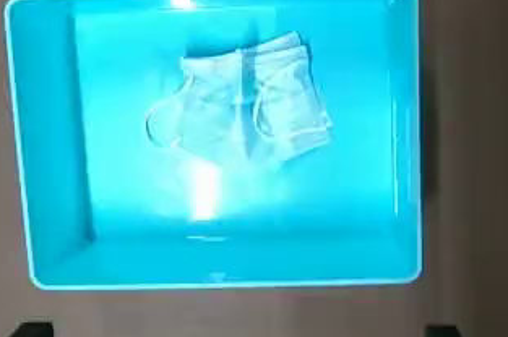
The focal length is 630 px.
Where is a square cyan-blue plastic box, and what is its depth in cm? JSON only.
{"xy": [124, 214], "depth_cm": 59.5}
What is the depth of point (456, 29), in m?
0.560
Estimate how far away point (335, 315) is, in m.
0.599
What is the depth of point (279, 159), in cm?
58.4
